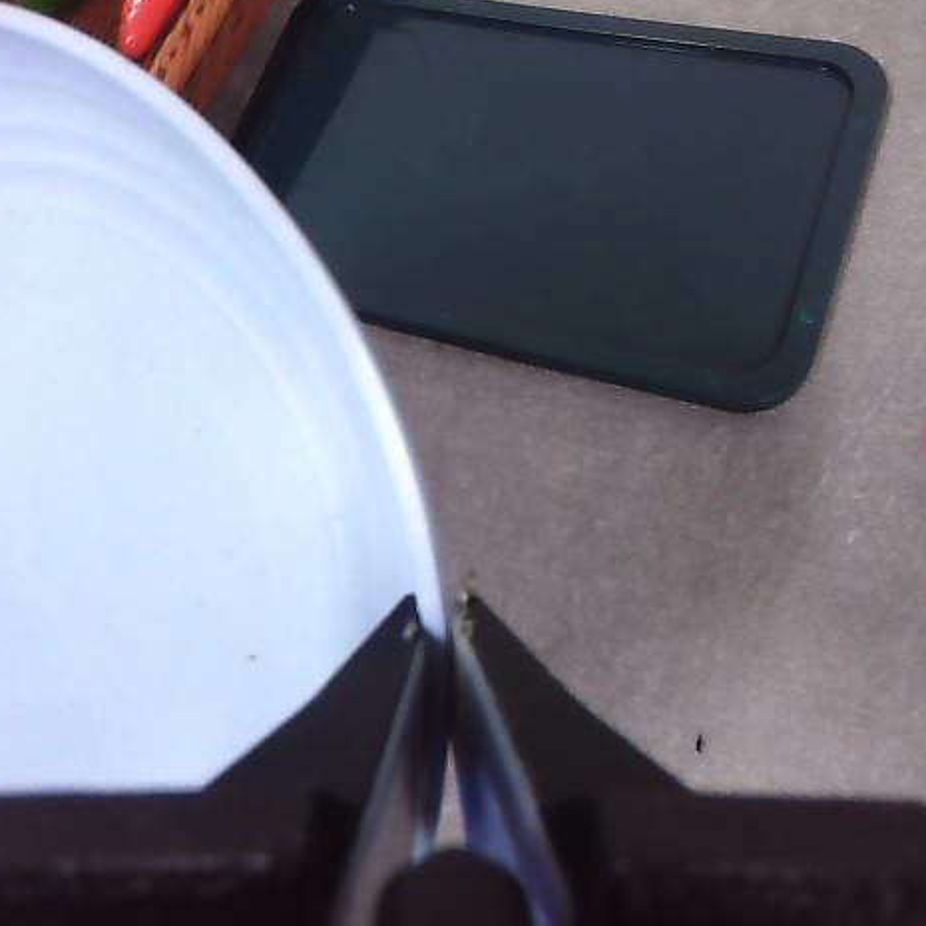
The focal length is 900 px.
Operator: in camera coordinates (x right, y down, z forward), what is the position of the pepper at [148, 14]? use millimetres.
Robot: (-130, -192, 403)
